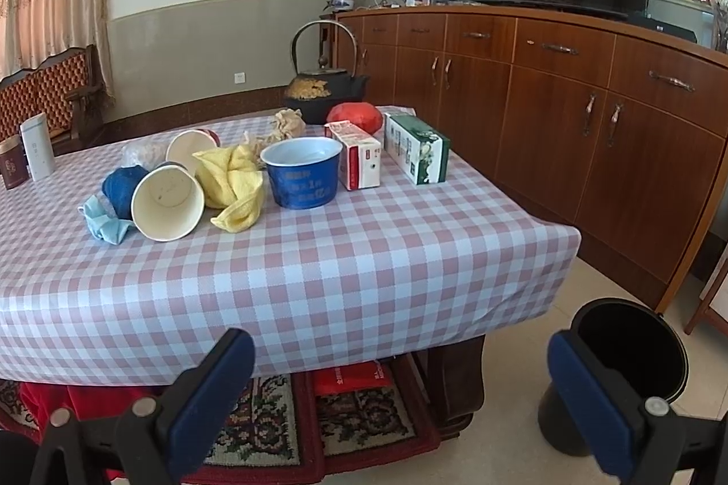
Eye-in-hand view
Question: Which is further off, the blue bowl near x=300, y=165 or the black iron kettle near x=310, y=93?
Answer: the black iron kettle

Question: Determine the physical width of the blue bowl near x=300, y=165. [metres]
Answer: 0.068 m

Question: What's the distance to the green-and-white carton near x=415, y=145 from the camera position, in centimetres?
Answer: 37.3 cm

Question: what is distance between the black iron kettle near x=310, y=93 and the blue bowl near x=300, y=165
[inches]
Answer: 11.7 in

